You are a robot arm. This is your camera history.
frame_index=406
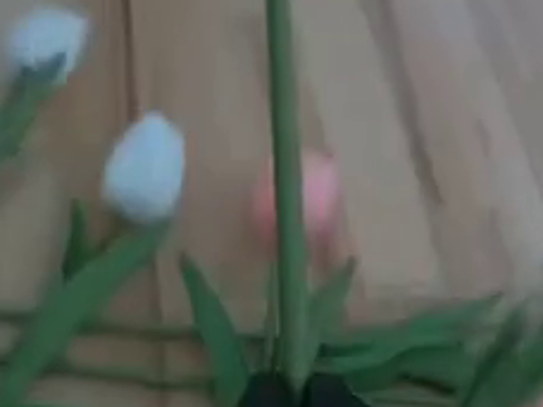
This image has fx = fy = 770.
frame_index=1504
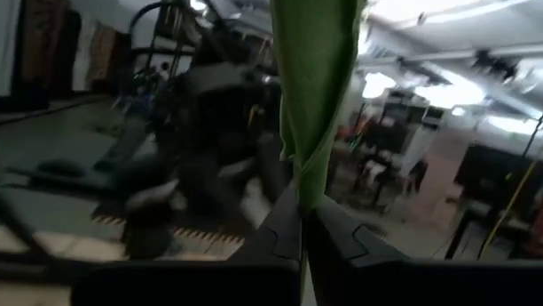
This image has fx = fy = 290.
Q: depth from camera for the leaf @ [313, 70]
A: 7.7 cm
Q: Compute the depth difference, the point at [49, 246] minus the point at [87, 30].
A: -401.5 cm
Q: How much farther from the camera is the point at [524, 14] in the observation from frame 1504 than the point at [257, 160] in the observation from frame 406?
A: 259.2 cm
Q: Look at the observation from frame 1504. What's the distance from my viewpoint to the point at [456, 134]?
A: 458.1 cm
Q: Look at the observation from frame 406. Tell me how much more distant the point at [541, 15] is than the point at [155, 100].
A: 12.2 cm
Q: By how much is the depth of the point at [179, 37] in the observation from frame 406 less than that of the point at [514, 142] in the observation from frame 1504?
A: 382.4 cm
